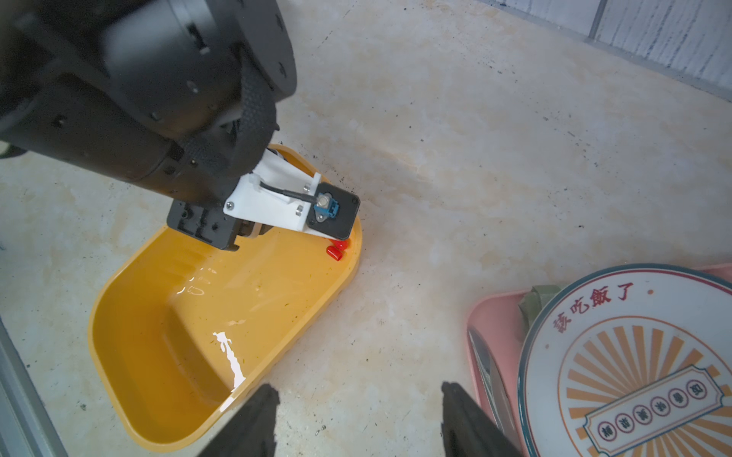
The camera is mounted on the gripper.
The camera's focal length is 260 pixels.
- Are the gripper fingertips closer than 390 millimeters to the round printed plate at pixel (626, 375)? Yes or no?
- yes
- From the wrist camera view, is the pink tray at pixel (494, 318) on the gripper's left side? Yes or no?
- no
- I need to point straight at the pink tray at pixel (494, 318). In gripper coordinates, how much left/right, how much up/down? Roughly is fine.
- 121 millimeters right, then 76 millimeters down
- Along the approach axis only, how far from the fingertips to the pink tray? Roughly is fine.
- around 121 millimeters
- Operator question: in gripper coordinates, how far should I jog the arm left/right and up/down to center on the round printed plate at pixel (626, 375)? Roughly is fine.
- 209 millimeters right, then 90 millimeters down
